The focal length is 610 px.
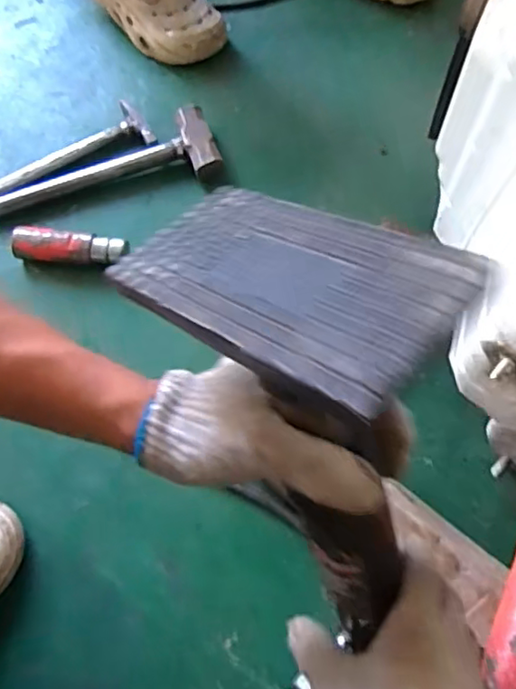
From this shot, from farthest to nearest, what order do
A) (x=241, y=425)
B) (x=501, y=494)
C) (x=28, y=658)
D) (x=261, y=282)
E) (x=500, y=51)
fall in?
(x=501, y=494)
(x=28, y=658)
(x=500, y=51)
(x=241, y=425)
(x=261, y=282)

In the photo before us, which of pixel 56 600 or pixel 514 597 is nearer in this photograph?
pixel 514 597

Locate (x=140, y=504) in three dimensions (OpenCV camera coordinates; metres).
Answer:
(-0.121, 0.157, 0.637)

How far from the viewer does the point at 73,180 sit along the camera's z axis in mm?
780

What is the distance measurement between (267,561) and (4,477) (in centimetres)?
28.4

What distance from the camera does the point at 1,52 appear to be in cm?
91.9

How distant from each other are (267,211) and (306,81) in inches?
26.17

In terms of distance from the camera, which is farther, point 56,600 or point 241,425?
point 56,600

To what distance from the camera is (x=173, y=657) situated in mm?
597

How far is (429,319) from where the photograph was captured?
0.225 metres

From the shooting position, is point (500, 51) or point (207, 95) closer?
point (500, 51)

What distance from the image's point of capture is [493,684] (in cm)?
49.7

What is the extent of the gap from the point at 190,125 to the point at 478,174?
45.1 cm

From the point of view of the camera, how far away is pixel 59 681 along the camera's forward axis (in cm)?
58.6

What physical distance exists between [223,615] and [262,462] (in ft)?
1.179

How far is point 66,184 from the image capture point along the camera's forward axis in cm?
77.9

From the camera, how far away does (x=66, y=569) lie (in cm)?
61.6

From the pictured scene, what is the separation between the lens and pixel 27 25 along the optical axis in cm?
92.6

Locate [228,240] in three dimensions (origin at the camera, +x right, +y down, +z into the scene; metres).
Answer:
(-0.015, -0.052, 0.293)

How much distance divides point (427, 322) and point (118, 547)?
48.9cm

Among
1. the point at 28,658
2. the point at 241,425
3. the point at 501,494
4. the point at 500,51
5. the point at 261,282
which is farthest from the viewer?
the point at 501,494

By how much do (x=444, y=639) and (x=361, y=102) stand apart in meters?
0.685

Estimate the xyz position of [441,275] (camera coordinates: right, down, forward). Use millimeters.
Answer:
(70, -28, 238)
